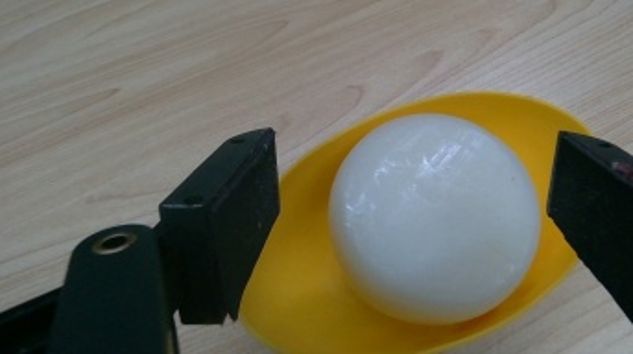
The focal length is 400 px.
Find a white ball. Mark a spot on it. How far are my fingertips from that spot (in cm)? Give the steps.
Where the fingertips would meet: pixel (409, 159), depth ≈ 11.4 cm
White ball: pixel (436, 218), depth ≈ 11.5 cm
Ahead = object depth − fingertip depth = 11.5 − 11.4 = 0.1 cm
Right of the fingertips ≈ 0.8 cm
Down from the fingertips ≈ 1.7 cm
Distance = √(ahead² + right² + down²) = √(0.1² + 0.8² + 1.7²) = 1.9 cm
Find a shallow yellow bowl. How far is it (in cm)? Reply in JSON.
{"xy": [305, 312], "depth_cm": 12.8}
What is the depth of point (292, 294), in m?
0.129
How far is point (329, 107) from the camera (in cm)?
20.8
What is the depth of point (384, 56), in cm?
22.4
